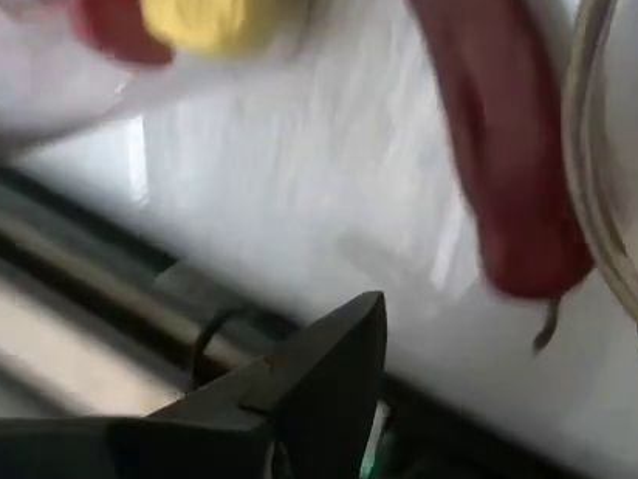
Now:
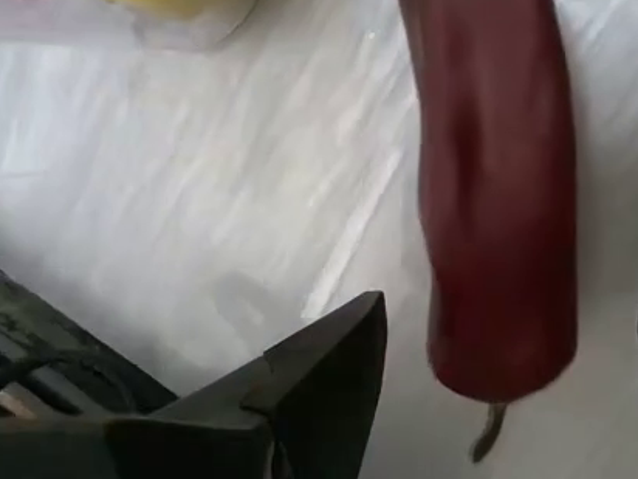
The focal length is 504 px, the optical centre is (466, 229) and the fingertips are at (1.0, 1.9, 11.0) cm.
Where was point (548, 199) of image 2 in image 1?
[547, 125]
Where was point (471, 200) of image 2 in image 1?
[481, 148]
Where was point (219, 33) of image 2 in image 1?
[288, 50]
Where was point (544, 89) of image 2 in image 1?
[522, 50]
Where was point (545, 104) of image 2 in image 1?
[526, 61]
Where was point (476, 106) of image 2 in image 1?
[472, 81]
